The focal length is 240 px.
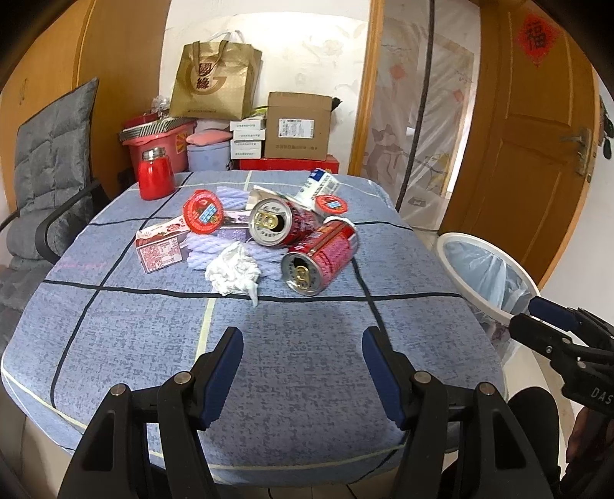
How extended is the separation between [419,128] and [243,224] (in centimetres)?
139.4

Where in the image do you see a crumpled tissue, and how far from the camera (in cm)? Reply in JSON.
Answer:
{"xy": [233, 271], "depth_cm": 20.5}

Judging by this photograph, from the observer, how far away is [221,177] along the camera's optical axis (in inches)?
19.69

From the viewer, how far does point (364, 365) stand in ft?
0.574

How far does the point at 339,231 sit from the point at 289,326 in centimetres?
11.3

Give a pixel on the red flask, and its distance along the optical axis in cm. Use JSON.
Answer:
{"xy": [155, 175], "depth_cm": 37.9}

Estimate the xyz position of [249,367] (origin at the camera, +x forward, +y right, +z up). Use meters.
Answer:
(0.165, -0.041, -0.075)

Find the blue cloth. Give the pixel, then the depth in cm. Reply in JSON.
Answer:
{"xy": [268, 345], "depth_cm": 18.2}

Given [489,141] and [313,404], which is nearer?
[313,404]

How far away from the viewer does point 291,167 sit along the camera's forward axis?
858 millimetres

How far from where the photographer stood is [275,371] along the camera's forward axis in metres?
0.165

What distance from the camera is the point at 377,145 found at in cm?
121.0

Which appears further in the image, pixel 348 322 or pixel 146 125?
pixel 146 125

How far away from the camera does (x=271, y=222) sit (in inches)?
9.01

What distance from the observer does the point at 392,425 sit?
0.447 feet

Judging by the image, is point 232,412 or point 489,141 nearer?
point 232,412

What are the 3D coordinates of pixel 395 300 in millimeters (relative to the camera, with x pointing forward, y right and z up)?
(237, 96, -34)

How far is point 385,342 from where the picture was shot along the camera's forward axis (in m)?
0.099

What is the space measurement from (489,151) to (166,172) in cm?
149.8

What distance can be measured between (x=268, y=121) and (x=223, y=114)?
0.565 ft

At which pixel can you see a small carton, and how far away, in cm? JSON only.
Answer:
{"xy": [159, 245], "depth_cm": 22.8}
